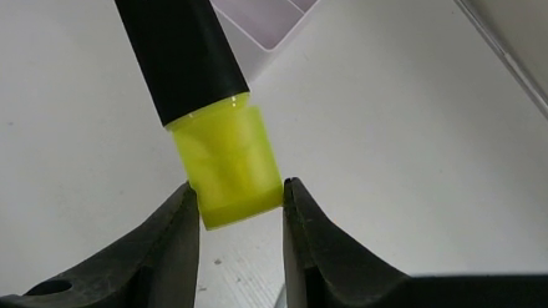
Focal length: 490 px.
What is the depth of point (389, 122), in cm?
56.9
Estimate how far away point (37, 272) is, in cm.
39.3
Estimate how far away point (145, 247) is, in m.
0.092
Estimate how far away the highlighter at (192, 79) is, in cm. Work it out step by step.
True size ≈ 2.6 cm
Edges: (153, 96), (235, 61)
Apparent size = sqrt((235 - 153)^2 + (96 - 61)^2) = 89 px
Depth = focal length * true size / apparent size = 490 * 2.6 / 89 = 14.3 cm
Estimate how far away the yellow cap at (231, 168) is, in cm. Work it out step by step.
True size ≈ 3.2 cm
Edges: (208, 107), (250, 215)
Apparent size = sqrt((250 - 208)^2 + (215 - 107)^2) = 116 px
Depth = focal length * true size / apparent size = 490 * 3.2 / 116 = 13.5 cm
